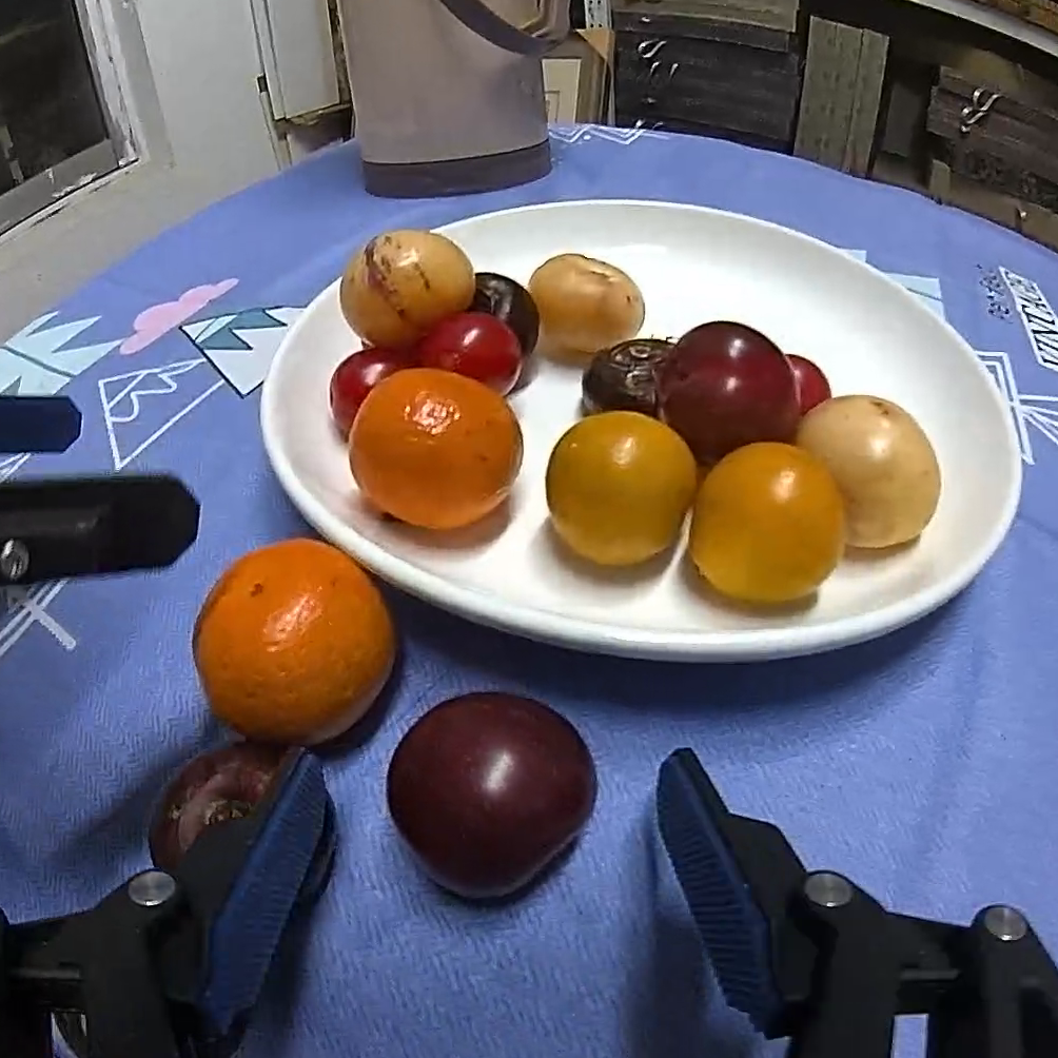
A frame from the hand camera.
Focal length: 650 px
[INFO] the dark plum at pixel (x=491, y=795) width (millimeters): 38
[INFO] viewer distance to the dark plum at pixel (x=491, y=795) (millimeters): 109
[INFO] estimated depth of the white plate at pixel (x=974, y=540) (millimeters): 131
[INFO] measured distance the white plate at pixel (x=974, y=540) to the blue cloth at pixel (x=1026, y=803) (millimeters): 71
